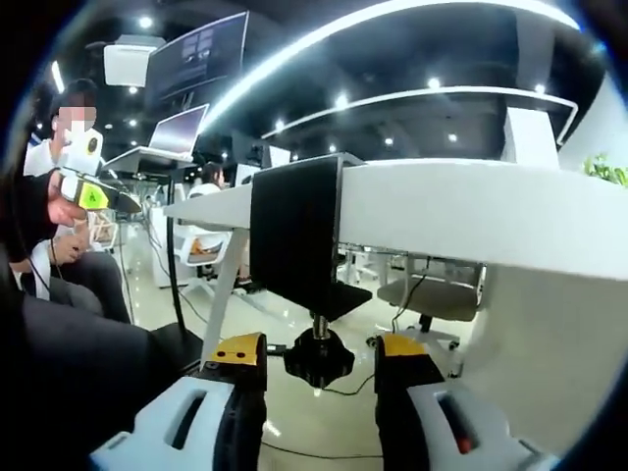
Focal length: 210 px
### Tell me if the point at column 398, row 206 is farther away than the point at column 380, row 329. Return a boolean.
false

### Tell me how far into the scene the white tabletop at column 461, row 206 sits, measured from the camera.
4.2 cm

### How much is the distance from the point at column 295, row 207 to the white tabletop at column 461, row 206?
5.2 cm

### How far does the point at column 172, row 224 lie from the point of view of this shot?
74.5 cm

